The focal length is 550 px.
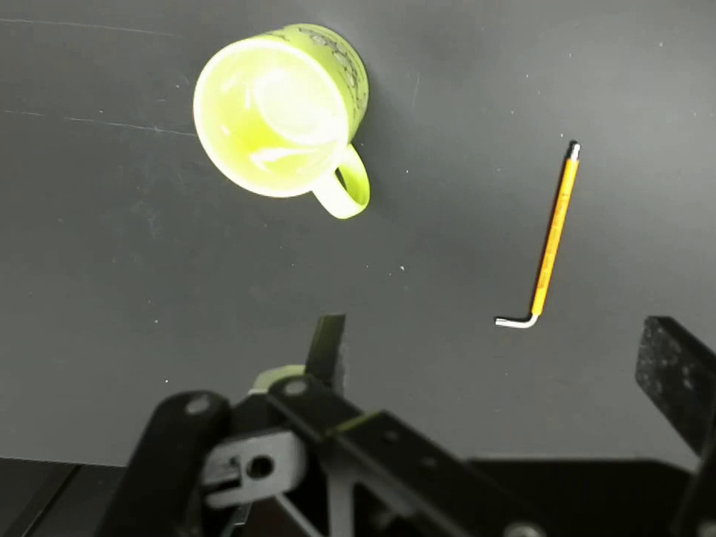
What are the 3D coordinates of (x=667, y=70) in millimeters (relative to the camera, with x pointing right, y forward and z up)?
(202, 346, 130)

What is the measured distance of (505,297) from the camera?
1.460 ft

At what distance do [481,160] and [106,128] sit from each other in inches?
11.08

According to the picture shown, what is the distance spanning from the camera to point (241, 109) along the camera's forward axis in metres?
0.35

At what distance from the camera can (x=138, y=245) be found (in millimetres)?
473

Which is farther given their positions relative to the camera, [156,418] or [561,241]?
[561,241]

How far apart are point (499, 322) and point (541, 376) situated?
0.235ft

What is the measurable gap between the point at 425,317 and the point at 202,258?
0.20 m

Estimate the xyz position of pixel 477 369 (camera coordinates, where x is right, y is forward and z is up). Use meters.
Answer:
(0.108, 0.486, -0.091)

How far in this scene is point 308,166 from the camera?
346 millimetres

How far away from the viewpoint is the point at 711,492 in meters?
0.07

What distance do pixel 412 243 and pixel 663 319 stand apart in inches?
11.64

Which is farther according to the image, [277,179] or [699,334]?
[699,334]

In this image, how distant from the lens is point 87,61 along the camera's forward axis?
40.3 centimetres

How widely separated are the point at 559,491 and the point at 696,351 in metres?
0.07

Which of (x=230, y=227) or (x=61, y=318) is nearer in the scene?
(x=230, y=227)

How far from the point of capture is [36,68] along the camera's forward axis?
0.41 metres

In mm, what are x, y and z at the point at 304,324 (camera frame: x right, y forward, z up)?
(-47, 489, -50)

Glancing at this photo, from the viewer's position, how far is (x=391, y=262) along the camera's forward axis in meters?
0.45

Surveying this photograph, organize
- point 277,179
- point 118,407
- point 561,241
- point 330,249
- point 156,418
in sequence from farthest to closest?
1. point 118,407
2. point 330,249
3. point 561,241
4. point 277,179
5. point 156,418

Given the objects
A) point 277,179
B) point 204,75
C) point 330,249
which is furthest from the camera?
point 330,249

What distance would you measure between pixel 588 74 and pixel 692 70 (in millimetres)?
65

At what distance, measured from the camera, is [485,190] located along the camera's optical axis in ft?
1.32
